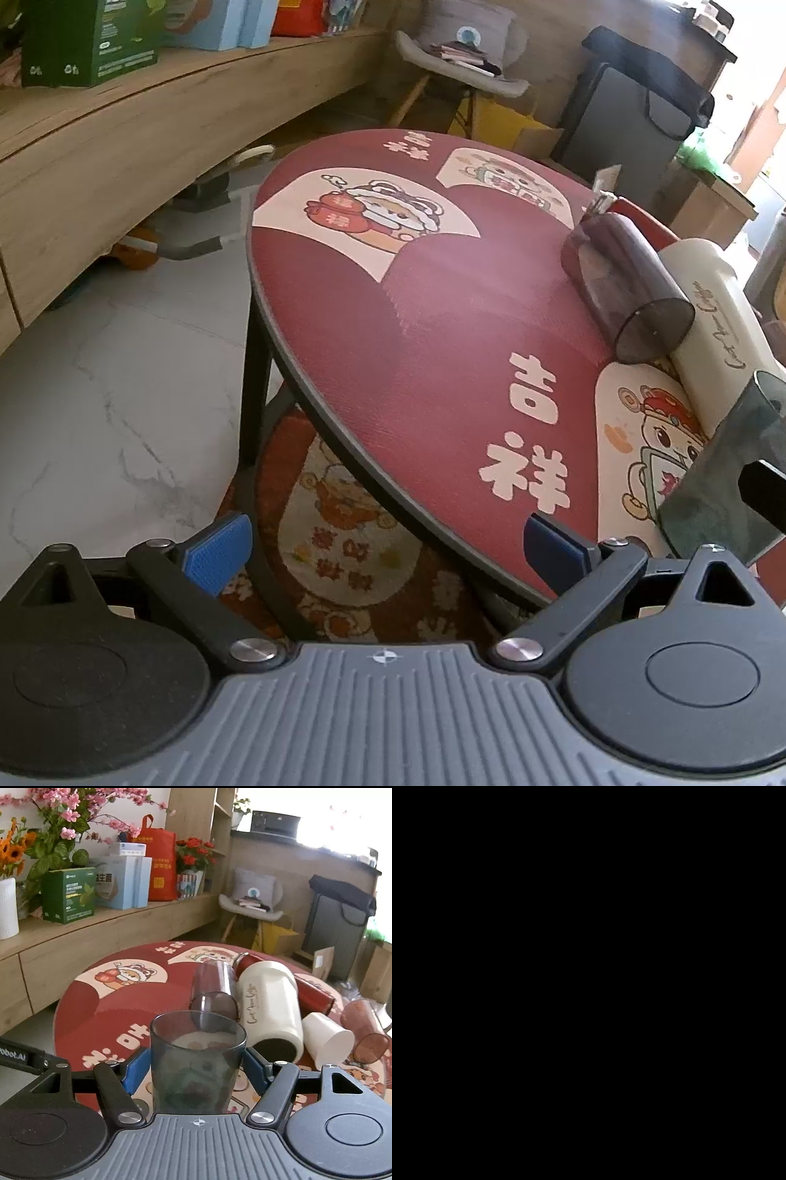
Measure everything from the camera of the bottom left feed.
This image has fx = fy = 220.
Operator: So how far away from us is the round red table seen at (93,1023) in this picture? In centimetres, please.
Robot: 26.7 cm
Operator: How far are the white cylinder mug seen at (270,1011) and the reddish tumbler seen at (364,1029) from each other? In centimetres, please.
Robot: 16.5 cm
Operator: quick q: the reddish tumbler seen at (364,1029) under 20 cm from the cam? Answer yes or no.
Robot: no
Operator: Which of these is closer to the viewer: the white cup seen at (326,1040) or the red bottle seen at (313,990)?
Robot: the white cup
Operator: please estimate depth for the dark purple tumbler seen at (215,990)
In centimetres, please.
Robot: 26.2 cm
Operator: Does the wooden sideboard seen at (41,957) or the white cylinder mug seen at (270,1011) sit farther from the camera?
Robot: the wooden sideboard
